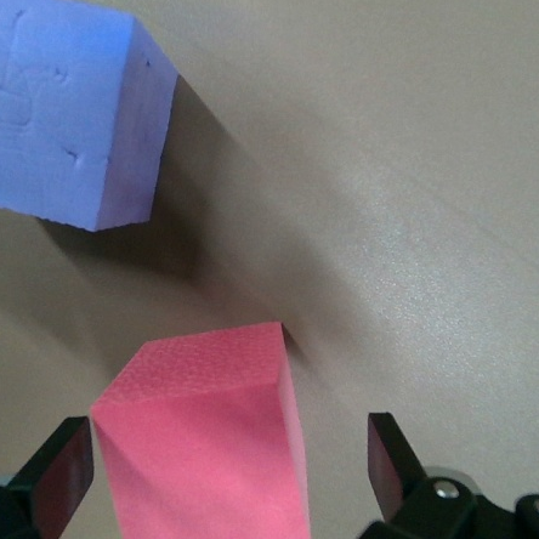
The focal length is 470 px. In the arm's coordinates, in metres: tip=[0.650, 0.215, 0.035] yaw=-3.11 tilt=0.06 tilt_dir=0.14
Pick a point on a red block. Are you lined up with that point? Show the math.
Red block: pixel (205, 441)
Going straight down, the gripper lands at: (231, 420)
Gap right in the picture ≈ -0.005 m
Gap up in the picture ≈ 0.008 m, after correcting for the viewing angle (in raw pixels, the point is below the landing spot)
Picture right, in the arm's axes = (cos(yaw), sin(yaw)) = (cos(-3.11), sin(-3.11)) = (-1.000, -0.032)
Picture up, in the arm's axes = (-sin(yaw), cos(yaw)) = (0.032, -1.000)
Move = gap right × picture right + gap up × picture up = -0.005 × (-1.000, -0.032) + 0.008 × (0.032, -1.000) = (0.005, -0.008) m
Target = tip + move = (0.650, 0.215) + (0.005, -0.008) = (0.655, 0.207) m
Distance to move = √(0.005² + (-0.008)²) = 0.009 m
Lined up (within 0.02 m)? 0.009 < 0.02, so yes
